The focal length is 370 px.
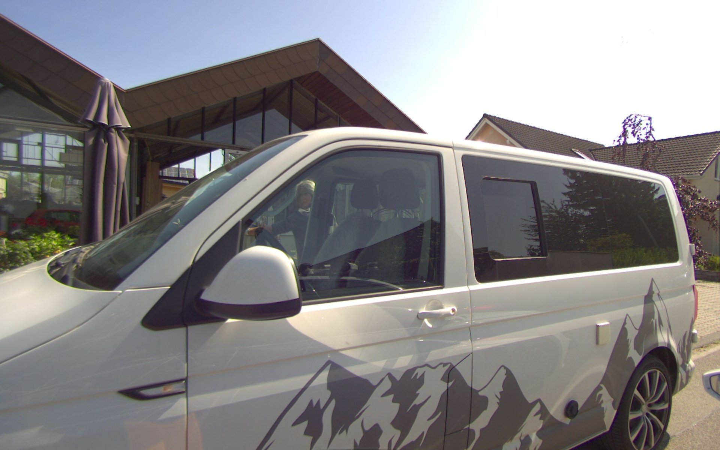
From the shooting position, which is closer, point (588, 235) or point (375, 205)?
point (375, 205)

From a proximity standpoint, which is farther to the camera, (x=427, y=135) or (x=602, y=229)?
(x=602, y=229)

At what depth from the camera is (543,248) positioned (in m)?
1.97

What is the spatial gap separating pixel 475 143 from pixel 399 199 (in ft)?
1.96

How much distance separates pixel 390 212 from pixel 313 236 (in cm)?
131

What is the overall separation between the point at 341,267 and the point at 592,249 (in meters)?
1.54

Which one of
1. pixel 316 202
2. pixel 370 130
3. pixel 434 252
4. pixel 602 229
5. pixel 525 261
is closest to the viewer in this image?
pixel 370 130

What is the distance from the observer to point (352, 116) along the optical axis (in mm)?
1460

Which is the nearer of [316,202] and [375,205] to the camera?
[375,205]

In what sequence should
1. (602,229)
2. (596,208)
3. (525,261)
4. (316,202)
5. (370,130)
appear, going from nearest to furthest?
(370,130), (525,261), (602,229), (596,208), (316,202)

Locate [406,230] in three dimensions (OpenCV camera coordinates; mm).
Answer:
(203, 13, 1718)

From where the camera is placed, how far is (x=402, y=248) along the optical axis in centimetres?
176

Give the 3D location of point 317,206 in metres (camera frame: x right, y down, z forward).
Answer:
(-0.37, -0.17, 3.01)

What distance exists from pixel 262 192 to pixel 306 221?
1.73 metres

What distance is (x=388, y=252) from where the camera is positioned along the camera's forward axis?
6.04 ft

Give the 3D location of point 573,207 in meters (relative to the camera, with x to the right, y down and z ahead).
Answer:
(1.29, -0.12, 2.27)

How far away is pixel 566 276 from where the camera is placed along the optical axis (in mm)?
2021

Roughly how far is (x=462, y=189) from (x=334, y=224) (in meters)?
1.29

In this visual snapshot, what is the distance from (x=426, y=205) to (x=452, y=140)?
13.1 inches

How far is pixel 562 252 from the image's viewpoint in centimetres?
209

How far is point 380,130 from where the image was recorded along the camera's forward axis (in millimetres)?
1497

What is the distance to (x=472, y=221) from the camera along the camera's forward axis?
166 centimetres

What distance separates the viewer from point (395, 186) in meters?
1.72
